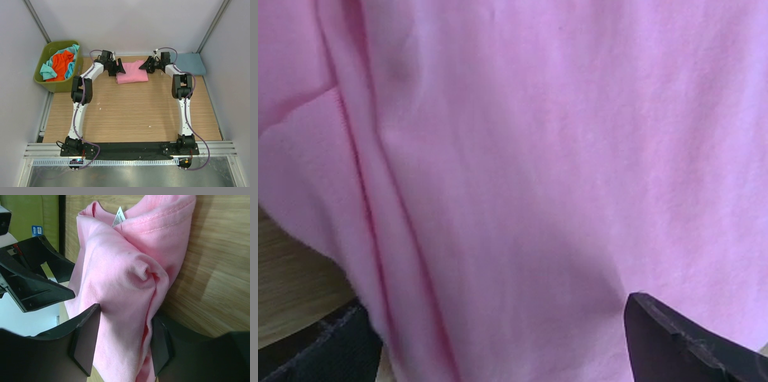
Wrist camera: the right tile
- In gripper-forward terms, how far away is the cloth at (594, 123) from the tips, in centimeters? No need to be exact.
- 4cm along the approach axis.
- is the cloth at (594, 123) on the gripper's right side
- Yep
